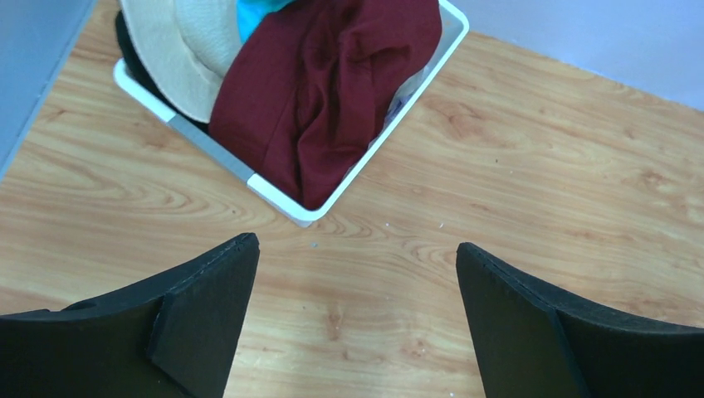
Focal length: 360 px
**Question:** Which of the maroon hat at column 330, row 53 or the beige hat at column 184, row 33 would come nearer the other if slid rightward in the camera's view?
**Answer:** the beige hat

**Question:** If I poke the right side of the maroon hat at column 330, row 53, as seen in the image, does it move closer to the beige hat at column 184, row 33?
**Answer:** yes

